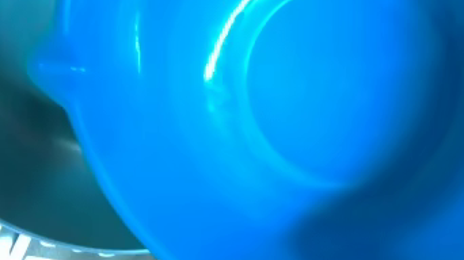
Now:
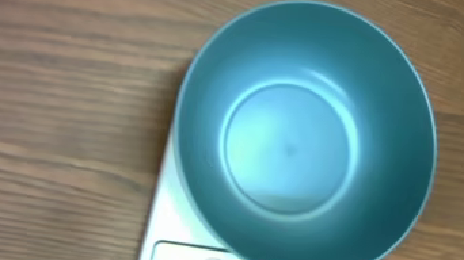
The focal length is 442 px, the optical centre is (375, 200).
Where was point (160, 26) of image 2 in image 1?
out of view
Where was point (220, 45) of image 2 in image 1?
out of view
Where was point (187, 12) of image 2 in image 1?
out of view
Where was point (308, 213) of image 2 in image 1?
hidden
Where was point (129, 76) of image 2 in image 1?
out of view
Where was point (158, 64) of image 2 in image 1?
out of view
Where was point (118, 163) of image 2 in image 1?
out of view
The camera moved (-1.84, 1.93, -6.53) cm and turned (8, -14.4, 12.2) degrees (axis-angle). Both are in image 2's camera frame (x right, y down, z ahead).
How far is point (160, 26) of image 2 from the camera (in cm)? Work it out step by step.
Same point in image 1: out of view, so can't triangulate
Depth ~ 31.3 cm
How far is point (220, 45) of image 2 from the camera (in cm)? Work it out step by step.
Same point in image 1: out of view, so can't triangulate
Depth ~ 24.4 cm
